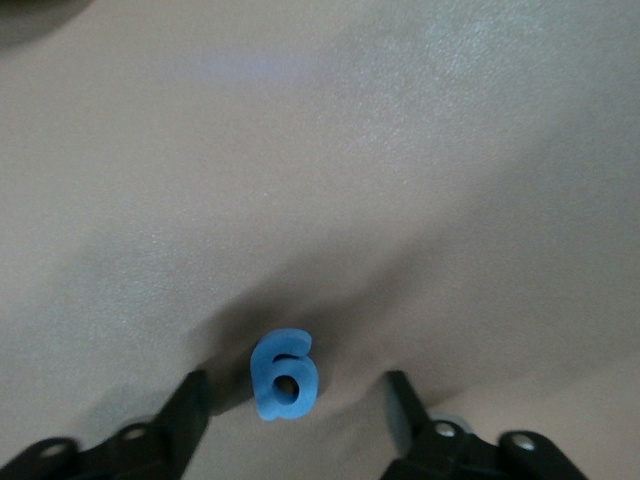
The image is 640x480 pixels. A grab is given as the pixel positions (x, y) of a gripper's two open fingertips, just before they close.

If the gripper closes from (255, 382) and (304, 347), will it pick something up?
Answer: No

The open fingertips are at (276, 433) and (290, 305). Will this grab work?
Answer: Yes

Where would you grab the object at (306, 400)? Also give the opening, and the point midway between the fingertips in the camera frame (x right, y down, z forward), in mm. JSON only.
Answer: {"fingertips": [[226, 381], [345, 360]], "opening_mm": 47, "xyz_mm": [-14, 50, 148]}

